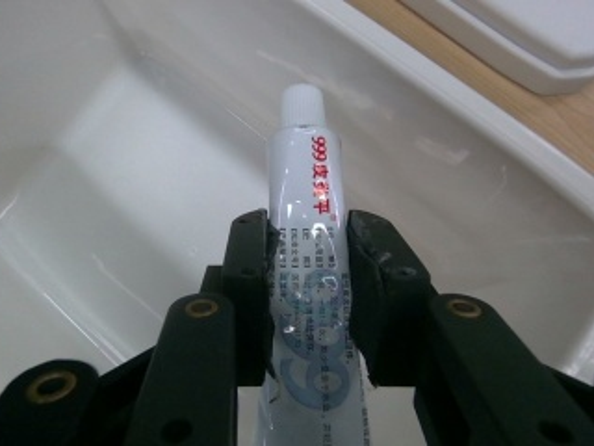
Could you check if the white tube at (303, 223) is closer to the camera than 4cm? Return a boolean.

false

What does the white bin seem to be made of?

Glossy plastic

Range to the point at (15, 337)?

19.7cm

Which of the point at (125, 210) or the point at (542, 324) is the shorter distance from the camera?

the point at (542, 324)

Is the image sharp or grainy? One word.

Grainy

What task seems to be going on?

A gripper is holding a tube of ointment over a white bin, either picking it up or placing it.

